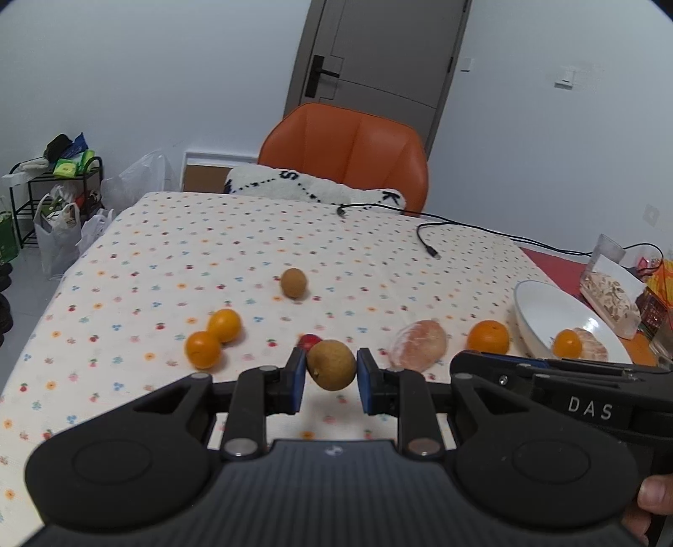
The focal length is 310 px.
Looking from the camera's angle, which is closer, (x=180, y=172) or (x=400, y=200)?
(x=400, y=200)

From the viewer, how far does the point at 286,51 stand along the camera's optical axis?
125.1 centimetres

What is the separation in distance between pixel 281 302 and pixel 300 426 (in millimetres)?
122

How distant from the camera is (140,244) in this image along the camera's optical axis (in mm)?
296

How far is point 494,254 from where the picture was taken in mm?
518

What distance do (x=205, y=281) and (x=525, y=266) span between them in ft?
1.76

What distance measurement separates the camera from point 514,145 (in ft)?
3.62

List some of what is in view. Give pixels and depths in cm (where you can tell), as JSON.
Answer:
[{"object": "orange chair", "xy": [345, 156], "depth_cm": 86.6}, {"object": "snack bag", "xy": [610, 290]}, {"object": "large orange", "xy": [488, 337], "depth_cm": 24.8}, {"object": "black cable", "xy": [427, 247]}, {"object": "peeled citrus", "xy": [417, 345], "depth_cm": 24.0}, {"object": "round brown fruit", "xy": [331, 364], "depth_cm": 14.1}]

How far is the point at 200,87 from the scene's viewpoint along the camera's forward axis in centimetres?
125.4

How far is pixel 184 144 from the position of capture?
1.40 meters

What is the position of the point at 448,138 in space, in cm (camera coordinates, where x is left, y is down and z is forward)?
(-64.5, -80.3, 154.4)

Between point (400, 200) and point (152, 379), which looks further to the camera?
point (400, 200)

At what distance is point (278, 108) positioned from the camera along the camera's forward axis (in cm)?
142.8

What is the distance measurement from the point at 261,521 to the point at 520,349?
334mm

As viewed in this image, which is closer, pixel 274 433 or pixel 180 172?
pixel 274 433

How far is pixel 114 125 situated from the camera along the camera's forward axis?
1.21 metres

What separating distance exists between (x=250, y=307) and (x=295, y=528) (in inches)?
9.09

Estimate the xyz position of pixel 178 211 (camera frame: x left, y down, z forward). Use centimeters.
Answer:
(21.0, -9.5, 37.9)
